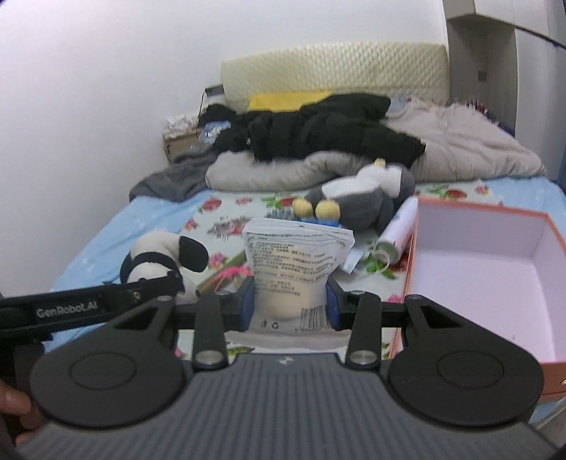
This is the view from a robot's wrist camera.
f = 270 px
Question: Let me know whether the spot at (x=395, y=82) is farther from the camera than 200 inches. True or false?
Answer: false

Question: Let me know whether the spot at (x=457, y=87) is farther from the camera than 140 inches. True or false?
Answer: false

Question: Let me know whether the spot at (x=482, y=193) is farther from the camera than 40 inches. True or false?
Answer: false

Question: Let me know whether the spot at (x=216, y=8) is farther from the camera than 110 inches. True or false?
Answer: false

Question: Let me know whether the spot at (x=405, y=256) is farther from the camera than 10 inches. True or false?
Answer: true

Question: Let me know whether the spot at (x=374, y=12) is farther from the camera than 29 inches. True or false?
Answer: true

